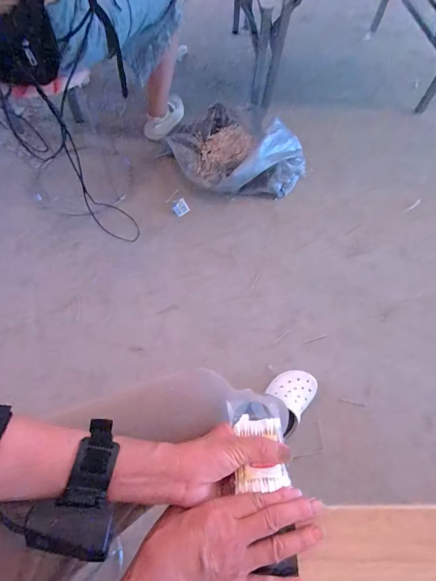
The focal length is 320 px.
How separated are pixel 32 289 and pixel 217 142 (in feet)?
2.723

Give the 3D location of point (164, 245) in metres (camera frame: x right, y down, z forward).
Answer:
(-0.181, -0.153, 1.090)

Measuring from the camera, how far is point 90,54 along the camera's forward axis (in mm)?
752

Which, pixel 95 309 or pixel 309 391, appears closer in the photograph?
pixel 309 391

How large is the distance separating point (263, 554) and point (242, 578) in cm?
2.7

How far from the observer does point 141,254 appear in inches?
41.75

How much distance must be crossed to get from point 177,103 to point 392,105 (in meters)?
1.001

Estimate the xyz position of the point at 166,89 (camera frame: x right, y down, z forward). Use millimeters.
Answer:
(-196, -767, 1226)

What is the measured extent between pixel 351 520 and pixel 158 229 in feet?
3.143

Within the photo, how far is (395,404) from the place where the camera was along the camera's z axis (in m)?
0.894

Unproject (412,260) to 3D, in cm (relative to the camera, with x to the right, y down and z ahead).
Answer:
(66.0, -10.1, 109.5)

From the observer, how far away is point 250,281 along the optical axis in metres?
1.024

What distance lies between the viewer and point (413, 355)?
3.166 ft

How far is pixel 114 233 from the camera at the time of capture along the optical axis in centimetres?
107.0

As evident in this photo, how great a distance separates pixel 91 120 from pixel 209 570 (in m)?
1.503

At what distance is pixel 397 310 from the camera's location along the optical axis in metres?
1.015

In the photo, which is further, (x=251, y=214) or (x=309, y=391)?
(x=251, y=214)

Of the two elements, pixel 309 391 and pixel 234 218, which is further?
pixel 234 218

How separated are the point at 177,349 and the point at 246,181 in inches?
24.64

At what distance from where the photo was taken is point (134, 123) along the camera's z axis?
4.338ft

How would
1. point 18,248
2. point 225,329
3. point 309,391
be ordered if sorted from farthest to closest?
1. point 18,248
2. point 225,329
3. point 309,391

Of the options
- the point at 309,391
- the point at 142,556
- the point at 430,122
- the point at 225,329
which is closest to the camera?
the point at 142,556

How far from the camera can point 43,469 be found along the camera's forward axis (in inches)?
11.04
